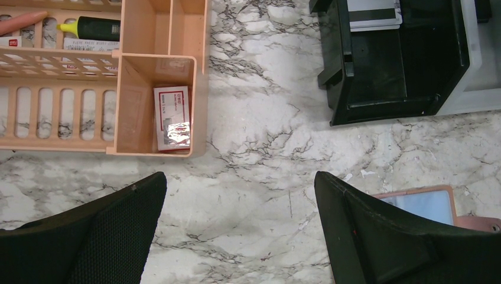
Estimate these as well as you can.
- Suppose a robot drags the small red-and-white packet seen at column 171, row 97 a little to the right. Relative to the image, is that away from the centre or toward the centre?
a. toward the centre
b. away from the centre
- a. toward the centre
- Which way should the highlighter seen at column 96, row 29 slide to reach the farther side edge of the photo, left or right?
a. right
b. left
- a. right
